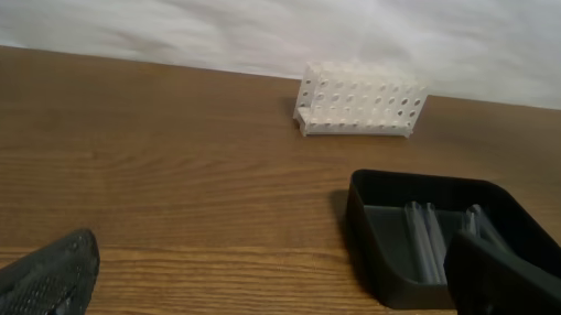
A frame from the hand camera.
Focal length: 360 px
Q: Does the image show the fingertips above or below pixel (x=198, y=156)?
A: Below
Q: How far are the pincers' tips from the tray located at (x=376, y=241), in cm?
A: 23.4 cm
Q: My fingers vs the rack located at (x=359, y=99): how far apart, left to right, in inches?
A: Right by 3.9 in
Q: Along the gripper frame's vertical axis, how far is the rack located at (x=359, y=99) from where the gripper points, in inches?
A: Down by 4.8 in
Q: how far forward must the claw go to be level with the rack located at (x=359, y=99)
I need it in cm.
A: 39.0 cm
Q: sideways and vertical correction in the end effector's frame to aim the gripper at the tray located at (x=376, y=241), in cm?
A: Right by 8.1 cm and down by 15.3 cm
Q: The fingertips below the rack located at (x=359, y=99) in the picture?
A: Yes
